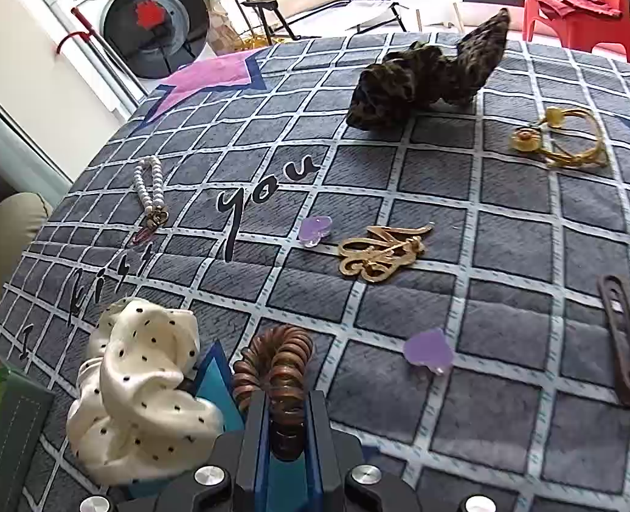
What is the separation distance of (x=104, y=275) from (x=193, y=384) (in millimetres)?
121

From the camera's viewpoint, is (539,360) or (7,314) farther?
(7,314)

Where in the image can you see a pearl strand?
(148,194)

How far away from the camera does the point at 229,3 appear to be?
146.9 centimetres

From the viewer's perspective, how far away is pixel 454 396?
0.12m

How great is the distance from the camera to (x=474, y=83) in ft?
0.59

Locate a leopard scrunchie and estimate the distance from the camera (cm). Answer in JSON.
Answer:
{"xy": [422, 78], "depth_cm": 18.8}

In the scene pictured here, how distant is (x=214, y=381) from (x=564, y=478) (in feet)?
0.48

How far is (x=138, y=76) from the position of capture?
1324 millimetres

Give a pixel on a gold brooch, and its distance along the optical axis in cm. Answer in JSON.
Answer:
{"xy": [382, 253], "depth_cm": 16.6}

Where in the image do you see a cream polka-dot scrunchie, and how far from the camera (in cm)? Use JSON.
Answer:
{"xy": [139, 387], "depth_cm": 10.9}

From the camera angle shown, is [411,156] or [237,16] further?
[237,16]

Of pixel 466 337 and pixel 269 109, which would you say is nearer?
pixel 466 337

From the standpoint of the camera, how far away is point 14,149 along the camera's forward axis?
26.67 inches

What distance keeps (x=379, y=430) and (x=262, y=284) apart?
0.09 meters

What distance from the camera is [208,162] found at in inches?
10.33

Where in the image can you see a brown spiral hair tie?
(276, 365)

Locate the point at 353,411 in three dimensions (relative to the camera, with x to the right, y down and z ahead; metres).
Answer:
(0.015, 0.057, 0.129)

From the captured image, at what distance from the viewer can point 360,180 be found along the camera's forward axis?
201 millimetres

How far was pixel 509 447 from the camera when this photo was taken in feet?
0.34

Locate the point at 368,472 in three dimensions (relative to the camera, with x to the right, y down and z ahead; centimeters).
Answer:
(1.3, 4.8, 7.4)

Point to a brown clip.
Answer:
(626, 337)

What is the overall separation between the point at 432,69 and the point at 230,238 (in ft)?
0.49
